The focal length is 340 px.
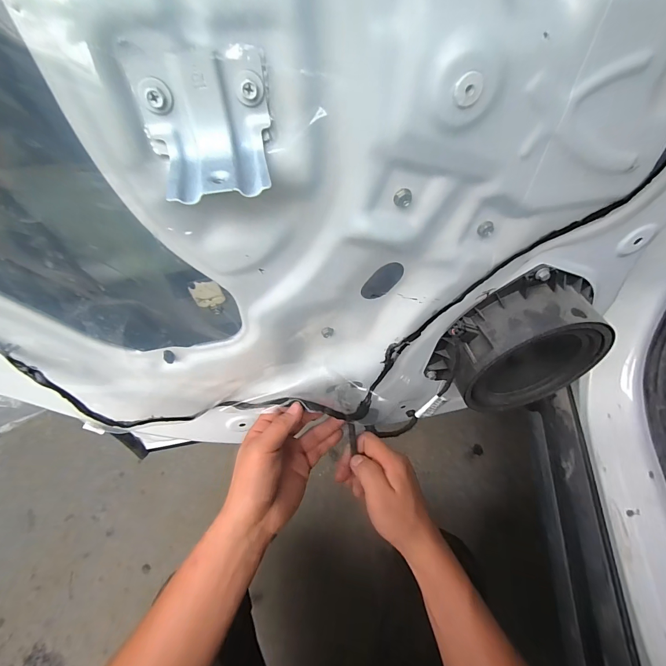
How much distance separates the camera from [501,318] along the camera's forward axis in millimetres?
320

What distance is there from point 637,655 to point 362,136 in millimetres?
586

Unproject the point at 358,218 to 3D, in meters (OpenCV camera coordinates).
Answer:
(0.019, -0.083, 0.245)

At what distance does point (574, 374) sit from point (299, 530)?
2.309ft

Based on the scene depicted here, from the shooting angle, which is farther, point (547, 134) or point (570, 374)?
point (570, 374)

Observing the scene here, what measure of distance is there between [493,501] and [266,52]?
0.953m

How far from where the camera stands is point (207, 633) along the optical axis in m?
0.277

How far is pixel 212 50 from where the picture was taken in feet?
0.525

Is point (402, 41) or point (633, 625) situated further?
point (633, 625)

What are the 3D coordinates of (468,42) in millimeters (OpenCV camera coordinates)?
(67, -143, 168)

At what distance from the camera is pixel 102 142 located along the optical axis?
0.180 m

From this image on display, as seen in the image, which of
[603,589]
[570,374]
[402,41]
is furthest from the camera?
[603,589]

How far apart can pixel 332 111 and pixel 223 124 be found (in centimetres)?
6.0

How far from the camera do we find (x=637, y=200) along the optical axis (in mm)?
273

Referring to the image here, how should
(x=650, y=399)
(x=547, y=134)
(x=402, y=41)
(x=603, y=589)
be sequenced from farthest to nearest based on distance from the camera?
(x=650, y=399) → (x=603, y=589) → (x=547, y=134) → (x=402, y=41)

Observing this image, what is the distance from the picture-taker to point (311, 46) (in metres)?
0.171

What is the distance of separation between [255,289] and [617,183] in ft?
0.939

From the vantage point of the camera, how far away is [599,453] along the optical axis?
491mm

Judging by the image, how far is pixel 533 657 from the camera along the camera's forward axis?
0.649 meters

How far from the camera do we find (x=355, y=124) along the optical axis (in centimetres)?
19.5

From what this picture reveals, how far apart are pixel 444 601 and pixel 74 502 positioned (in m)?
0.999

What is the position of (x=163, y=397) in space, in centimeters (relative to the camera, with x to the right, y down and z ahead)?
(-16.0, 6.1, 32.0)

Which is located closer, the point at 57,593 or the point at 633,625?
the point at 633,625
